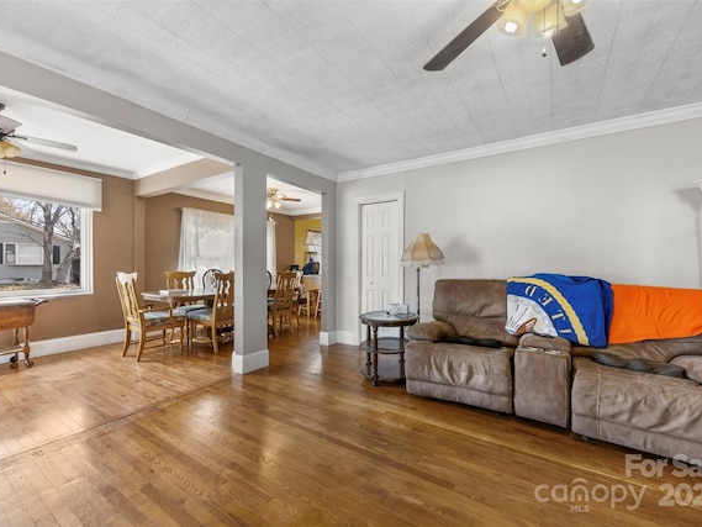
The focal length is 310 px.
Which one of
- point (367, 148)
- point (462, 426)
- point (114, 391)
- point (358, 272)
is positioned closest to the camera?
point (462, 426)

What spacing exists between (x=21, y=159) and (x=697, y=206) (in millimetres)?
7205

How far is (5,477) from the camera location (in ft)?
5.84

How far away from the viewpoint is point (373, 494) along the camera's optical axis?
1602 millimetres

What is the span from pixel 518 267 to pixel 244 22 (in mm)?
3234

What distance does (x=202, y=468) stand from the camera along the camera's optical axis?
182 centimetres

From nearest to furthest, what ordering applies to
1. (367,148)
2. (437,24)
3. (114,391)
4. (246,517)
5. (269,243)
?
1. (246,517)
2. (437,24)
3. (114,391)
4. (367,148)
5. (269,243)

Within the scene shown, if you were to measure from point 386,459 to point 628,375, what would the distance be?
1.64 m

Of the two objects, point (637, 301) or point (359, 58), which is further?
point (637, 301)

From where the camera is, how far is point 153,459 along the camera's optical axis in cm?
191

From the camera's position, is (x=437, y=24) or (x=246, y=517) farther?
(x=437, y=24)

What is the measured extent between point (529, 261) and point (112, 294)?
5724 millimetres

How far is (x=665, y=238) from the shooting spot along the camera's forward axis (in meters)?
2.72

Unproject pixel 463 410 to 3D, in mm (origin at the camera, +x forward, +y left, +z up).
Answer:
(2540, -928, -1208)

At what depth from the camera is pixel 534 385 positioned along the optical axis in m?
2.24

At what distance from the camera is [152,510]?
1.52 metres

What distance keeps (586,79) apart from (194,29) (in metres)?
2.72

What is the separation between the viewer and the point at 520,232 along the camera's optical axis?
11.0 ft

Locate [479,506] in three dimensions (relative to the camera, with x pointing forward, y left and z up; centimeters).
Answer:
(151, -63, -119)

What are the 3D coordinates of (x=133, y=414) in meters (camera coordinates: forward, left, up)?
(2.49, 1.71, -1.18)

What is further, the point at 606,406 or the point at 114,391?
the point at 114,391

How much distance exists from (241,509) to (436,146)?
11.9 ft

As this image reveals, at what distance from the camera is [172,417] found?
7.95 ft
